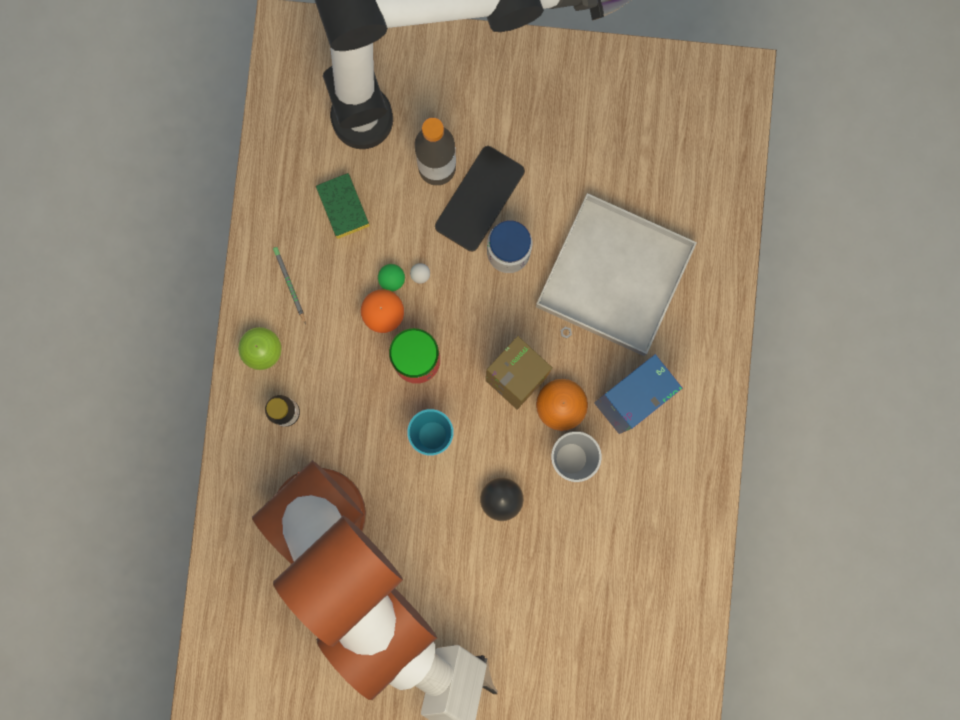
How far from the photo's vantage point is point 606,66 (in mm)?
2190

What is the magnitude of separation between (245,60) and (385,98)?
0.894 m

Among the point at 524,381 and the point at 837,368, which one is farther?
the point at 837,368

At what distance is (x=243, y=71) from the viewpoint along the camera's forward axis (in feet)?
9.628

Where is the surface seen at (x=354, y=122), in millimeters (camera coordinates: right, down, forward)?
(-185, -350, 2036)

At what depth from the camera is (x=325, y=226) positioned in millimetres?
2162

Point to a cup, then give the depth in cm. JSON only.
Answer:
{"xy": [430, 432], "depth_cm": 212.8}

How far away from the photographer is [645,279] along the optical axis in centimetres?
215.3

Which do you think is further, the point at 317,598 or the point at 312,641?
the point at 312,641

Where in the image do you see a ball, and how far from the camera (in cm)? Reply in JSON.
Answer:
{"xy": [501, 499], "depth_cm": 205.6}

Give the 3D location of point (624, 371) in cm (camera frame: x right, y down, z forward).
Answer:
(22.4, 1.8, 214.2)

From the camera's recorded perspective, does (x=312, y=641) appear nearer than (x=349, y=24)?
No

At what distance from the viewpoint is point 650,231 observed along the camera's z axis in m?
2.161

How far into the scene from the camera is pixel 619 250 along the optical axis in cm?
215.8

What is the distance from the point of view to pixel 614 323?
7.042 ft

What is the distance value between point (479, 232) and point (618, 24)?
993mm

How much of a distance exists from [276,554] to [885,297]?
1463mm

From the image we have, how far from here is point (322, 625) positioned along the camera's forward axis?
163.4cm

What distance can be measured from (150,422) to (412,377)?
1018 millimetres
